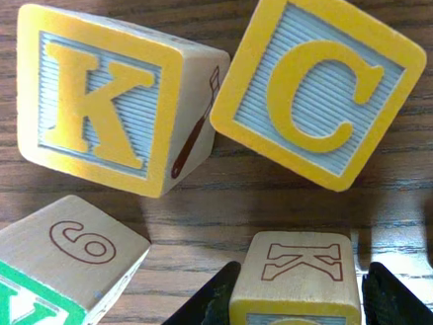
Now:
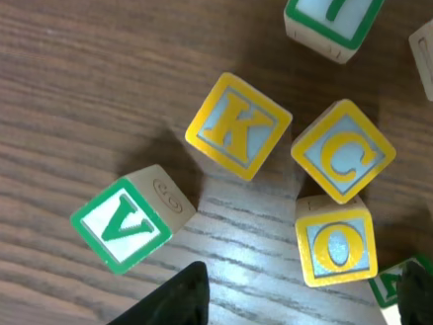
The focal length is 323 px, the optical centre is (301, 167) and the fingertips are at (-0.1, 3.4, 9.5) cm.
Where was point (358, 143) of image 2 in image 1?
[335, 60]
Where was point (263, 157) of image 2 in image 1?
[163, 150]
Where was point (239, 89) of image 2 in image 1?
[66, 31]
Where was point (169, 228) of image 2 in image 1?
[77, 302]
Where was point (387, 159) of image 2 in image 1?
[409, 74]
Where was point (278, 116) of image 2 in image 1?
[156, 58]
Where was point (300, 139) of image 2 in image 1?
[218, 91]
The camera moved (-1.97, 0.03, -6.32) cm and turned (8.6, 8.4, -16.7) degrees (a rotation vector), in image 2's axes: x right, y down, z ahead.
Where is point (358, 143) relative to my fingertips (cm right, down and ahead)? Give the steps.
Same point in image 1: (335, 60)
Lens distortion: small
Corrected for the turn = (335, 60) rotated by (-8.6, -8.4, 16.7) degrees = (309, 119)
Shift in x = 309 - 358 = -49 px
Pixels from centre = 309 - 301 = 8 px
Depth = (focal length × move right - pixels from centre × move ahead) / shift = (323 × (-1.97) - 8 × (-6.32)) / (-49) = (-636.31 - (-50.56)) / (-49) = -585.75 / (-49) = 12.0 cm
Right of the camera = (x - centre x) × depth / focal length = (358 - 301) × 12.0 / 323 = 2.1 cm
Down from the camera = (y - centre y) × depth / focal length = (143 - 167) × 12.0 / 323 = -0.9 cm
From the fingertips = (right, down, depth) - fingertips = (2.1, -0.9, 12.0) - (-0.1, 3.4, 9.5) = (2.2, -4.3, 2.5) cm
Between the fingers? no
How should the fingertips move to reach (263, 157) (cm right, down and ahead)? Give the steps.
Same point in image 1: (163, 150)
Lens distortion: small
Corrected for the turn = (163, 150) rotated by (-8.6, -8.4, 16.7) degrees = (109, 150)
Shift in x = 109 - 263 = -154 px
Pixels from centre = 109 - 301 = -192 px
Depth = (focal length × move right - pixels from centre × move ahead) / shift = (323 × (-1.97) - (-192) × (-6.32)) / (-154) = (-636.31 - 1213.44) / (-154) = -1849.75 / (-154) = 12.0 cm
Right of the camera = (x - centre x) × depth / focal length = (263 - 301) × 12.0 / 323 = -1.4 cm
Down from the camera = (y - centre y) × depth / focal length = (157 - 167) × 12.0 / 323 = -0.4 cm
From the fingertips = (right, down, depth) - fingertips = (-1.4, -0.4, 12.0) - (-0.1, 3.4, 9.5) = (-1.3, -3.8, 2.5) cm
Between the fingers? no
